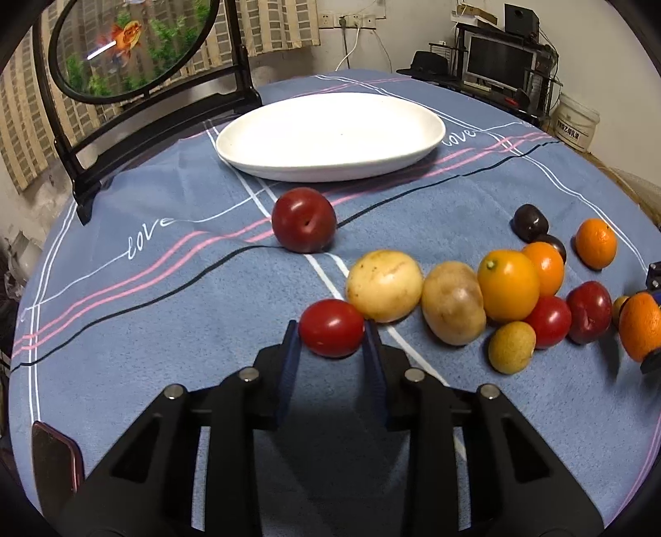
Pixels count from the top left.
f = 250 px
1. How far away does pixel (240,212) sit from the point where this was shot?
20.1 centimetres
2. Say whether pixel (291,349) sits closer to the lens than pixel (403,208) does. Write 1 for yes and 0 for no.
1
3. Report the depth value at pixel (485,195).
19.2 centimetres
